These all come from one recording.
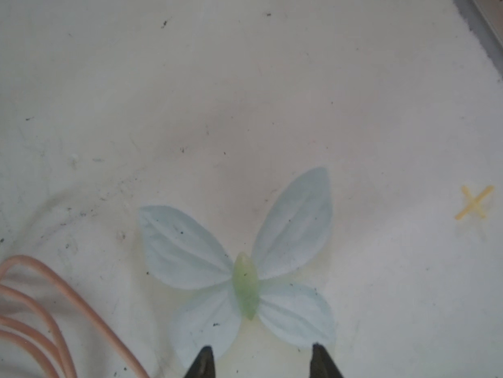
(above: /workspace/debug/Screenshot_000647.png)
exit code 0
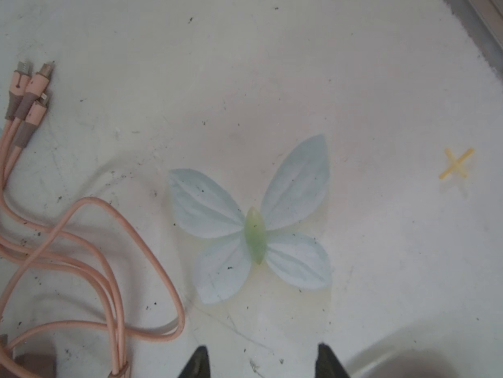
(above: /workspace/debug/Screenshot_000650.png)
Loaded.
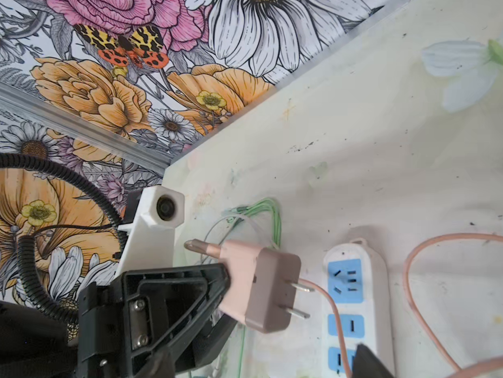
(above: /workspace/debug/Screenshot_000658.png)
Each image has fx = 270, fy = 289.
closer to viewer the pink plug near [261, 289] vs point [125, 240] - The pink plug near [261, 289]
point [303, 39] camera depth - 432 millimetres
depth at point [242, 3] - 400 millimetres
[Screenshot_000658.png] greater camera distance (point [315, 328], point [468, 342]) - Point [315, 328]
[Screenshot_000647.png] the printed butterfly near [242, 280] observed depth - 143 millimetres
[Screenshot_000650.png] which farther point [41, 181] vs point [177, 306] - Point [41, 181]
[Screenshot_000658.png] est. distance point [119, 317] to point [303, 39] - 424 millimetres
